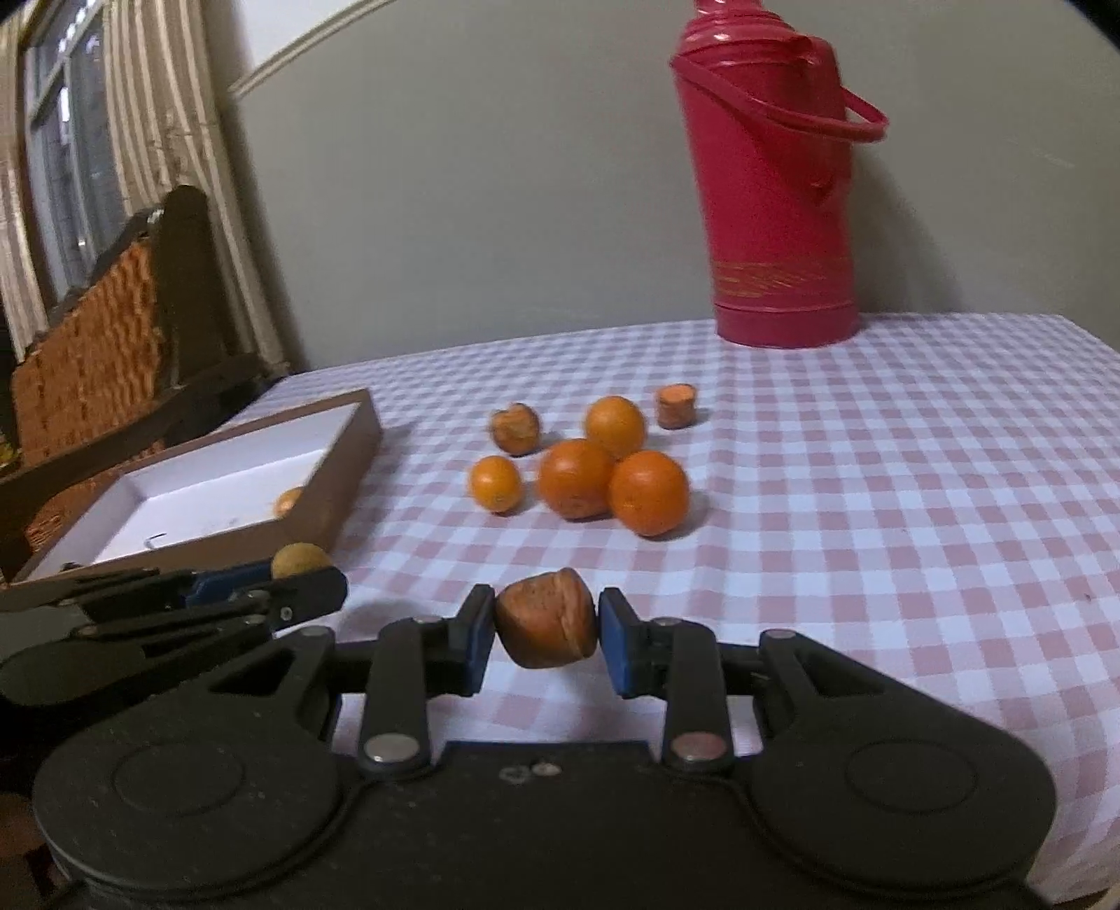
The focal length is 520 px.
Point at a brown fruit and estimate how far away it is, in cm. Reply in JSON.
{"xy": [546, 614], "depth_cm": 12.8}
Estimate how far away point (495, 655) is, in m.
0.194
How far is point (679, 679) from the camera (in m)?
0.076
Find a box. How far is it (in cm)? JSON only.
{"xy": [196, 503], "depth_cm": 40.3}
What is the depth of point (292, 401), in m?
0.647
